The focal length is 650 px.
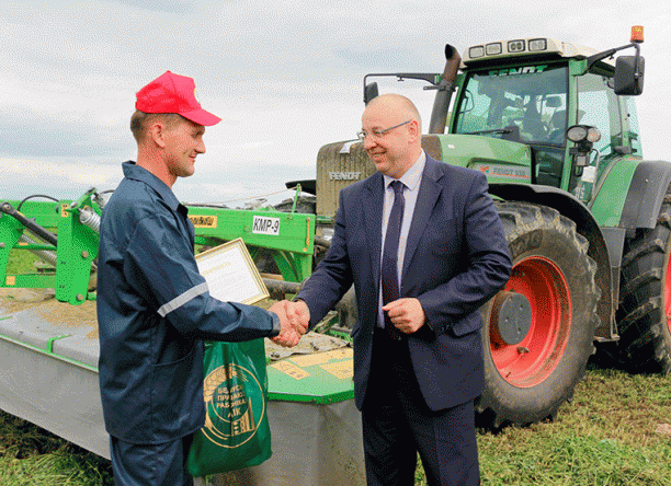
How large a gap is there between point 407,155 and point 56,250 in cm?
245

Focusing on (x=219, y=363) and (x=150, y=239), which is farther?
(x=219, y=363)

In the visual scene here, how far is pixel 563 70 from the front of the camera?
16.0ft

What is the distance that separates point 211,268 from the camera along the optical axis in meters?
2.41

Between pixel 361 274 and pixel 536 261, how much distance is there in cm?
209

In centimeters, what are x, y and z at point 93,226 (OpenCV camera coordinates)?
(-135, -9, 361)

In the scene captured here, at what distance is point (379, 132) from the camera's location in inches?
87.3

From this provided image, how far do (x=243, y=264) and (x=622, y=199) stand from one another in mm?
3784

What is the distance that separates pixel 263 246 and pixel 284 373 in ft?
4.98

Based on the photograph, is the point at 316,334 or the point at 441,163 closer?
the point at 441,163

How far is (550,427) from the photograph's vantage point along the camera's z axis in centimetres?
402

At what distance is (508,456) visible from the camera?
11.7ft

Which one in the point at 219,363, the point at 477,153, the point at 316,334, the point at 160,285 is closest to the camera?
the point at 160,285

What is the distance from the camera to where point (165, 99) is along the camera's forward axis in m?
1.93

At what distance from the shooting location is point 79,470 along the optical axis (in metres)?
3.33

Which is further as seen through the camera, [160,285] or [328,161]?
[328,161]

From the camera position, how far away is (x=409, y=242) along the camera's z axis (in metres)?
2.22

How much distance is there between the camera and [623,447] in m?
3.78

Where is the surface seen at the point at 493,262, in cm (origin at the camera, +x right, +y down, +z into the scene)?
(53, 7, 219)

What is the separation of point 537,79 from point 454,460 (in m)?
3.56

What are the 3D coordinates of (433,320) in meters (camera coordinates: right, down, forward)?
(0.32, 0.25, 2.12)

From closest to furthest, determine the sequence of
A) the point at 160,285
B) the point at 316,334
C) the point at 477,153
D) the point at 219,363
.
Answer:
the point at 160,285 → the point at 219,363 → the point at 316,334 → the point at 477,153

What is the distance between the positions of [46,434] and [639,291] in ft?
14.4
